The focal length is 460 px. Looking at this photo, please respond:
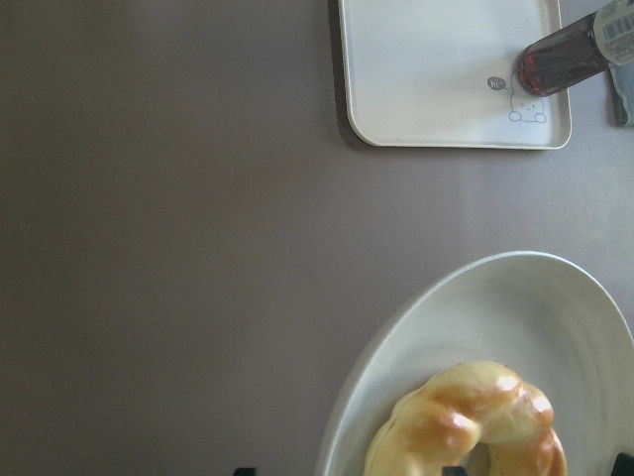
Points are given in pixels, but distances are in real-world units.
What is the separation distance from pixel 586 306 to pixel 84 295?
13.20 inches

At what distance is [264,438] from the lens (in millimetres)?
401

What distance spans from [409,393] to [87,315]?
0.275m

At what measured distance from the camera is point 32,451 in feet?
1.095

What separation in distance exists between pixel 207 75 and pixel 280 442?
32.8 centimetres

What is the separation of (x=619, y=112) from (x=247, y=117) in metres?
0.515

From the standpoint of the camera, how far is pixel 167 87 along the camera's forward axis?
38.8 centimetres

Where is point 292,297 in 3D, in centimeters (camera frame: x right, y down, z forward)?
(-2.3, 5.1, 42.1)

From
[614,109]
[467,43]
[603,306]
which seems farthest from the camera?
[614,109]

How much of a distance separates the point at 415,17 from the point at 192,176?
0.976ft

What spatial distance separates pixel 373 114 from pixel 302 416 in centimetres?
29.8

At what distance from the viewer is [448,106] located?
503 millimetres

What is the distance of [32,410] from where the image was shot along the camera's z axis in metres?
0.335

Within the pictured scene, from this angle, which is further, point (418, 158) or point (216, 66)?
point (418, 158)

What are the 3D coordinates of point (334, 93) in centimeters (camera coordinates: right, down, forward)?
(1.6, -14.4, 45.0)

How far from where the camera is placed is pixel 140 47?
382 millimetres

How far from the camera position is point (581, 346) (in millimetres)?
224

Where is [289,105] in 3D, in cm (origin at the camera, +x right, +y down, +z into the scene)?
(-2.6, -12.6, 43.1)

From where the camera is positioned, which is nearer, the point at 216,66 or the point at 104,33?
the point at 104,33

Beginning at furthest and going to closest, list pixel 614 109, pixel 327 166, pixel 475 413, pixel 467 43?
pixel 614 109, pixel 467 43, pixel 327 166, pixel 475 413

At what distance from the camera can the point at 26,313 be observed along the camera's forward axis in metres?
0.338

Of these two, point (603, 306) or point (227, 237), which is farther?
point (227, 237)

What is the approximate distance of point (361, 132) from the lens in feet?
1.470
